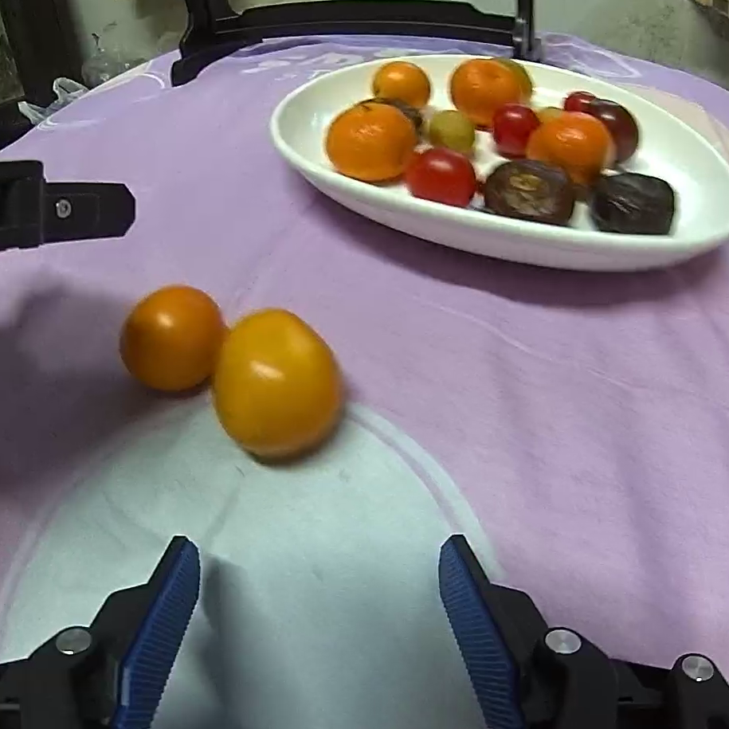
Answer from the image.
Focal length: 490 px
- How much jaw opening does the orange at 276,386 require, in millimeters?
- 40 millimeters
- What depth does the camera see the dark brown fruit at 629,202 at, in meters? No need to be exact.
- 0.16 meters
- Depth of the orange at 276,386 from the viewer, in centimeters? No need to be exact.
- 13 centimeters
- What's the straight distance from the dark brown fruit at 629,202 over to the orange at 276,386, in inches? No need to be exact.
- 6 inches
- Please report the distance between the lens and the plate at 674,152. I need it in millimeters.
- 204 millimeters
